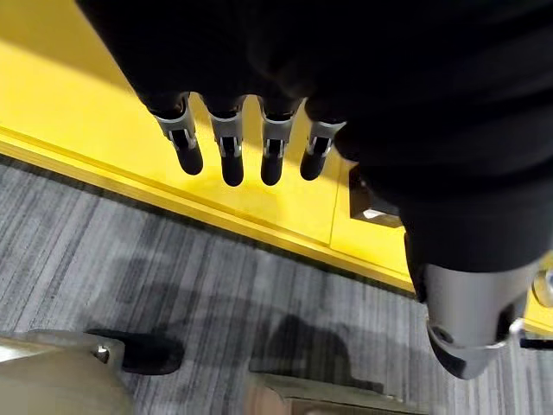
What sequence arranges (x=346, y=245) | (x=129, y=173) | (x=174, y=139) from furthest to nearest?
(x=346, y=245)
(x=129, y=173)
(x=174, y=139)

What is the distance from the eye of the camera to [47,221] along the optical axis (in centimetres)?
51.9

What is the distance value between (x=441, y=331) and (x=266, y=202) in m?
0.41

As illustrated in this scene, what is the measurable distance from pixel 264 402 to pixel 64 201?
55.8 centimetres

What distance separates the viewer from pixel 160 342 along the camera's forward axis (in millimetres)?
526

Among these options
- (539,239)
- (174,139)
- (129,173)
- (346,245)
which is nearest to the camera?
(539,239)

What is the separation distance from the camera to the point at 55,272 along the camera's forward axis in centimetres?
49.9

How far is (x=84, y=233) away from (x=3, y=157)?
0.22 m

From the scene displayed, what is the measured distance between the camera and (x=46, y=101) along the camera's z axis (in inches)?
15.50

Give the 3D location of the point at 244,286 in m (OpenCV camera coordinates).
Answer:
(-0.093, 0.168, 0.621)

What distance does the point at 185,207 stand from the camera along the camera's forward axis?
444 mm

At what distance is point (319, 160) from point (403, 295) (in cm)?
76.2

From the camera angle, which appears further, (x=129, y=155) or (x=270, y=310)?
(x=270, y=310)

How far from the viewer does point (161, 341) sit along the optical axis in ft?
1.73

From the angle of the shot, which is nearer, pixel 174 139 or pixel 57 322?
pixel 174 139

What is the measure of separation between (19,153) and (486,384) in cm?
125.6

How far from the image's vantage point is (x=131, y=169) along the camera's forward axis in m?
0.41

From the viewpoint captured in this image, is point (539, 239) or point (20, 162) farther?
point (20, 162)

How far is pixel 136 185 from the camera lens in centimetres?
41.1

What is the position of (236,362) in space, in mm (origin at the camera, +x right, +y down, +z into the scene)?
(-100, 316, 563)

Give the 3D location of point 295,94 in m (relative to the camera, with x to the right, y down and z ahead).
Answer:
(0.003, -0.031, 0.067)

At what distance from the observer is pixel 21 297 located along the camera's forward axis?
0.47 m

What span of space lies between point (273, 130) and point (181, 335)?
0.53 metres
